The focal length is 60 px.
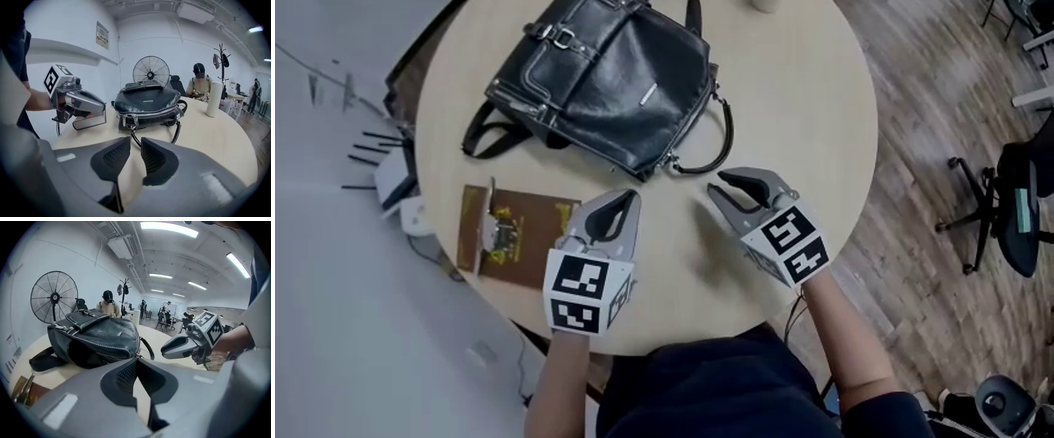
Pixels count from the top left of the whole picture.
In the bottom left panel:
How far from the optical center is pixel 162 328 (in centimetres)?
357.5

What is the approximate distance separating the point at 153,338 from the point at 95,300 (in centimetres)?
192.4

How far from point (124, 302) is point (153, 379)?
1910 mm

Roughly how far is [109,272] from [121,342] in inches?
104.67

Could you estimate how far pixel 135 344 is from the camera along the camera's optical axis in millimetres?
194

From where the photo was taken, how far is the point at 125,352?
5.31 inches

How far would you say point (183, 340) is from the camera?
18.6 centimetres

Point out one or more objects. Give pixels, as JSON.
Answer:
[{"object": "floor fan", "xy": [54, 298]}]

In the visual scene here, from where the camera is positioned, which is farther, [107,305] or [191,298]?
[191,298]

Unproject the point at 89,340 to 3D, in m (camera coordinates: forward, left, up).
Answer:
(0.129, 0.108, -0.028)

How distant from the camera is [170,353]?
0.16 m

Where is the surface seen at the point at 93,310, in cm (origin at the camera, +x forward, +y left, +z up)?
(24.9, 18.8, 7.9)

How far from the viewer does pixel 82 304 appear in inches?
43.28

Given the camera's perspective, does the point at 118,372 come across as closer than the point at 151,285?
Yes

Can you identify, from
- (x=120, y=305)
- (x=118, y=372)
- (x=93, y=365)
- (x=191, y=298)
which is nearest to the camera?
(x=118, y=372)

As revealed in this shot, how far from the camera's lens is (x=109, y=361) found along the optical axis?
14.5cm

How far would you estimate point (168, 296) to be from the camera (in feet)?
15.11

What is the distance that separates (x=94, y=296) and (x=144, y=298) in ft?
13.85
